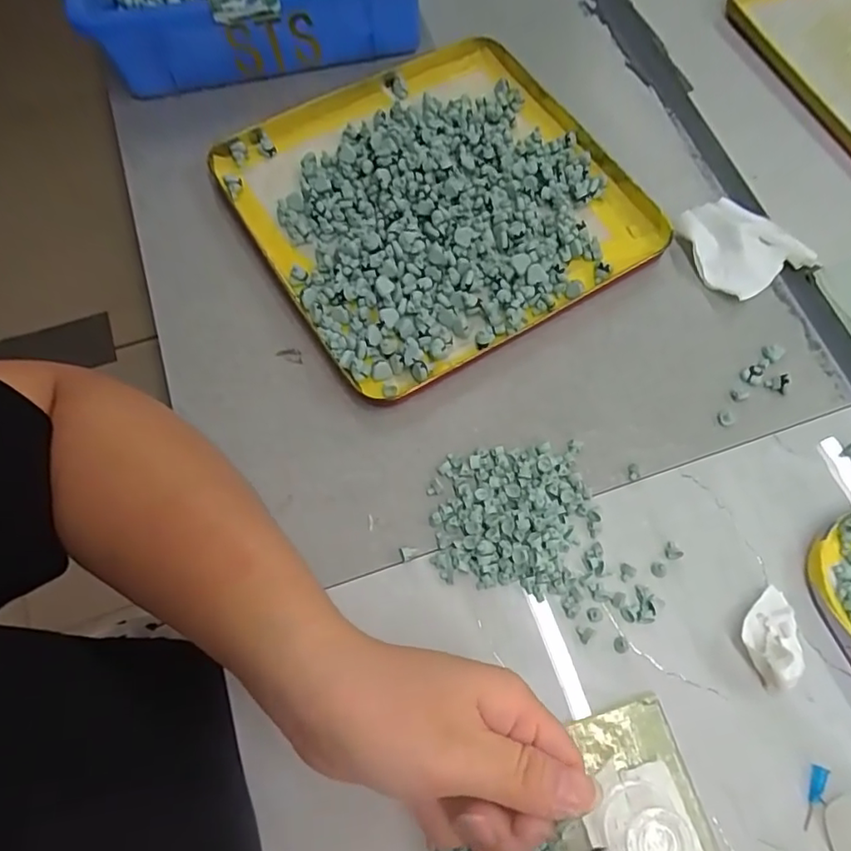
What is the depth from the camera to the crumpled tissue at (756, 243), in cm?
38.4
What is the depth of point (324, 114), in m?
0.378
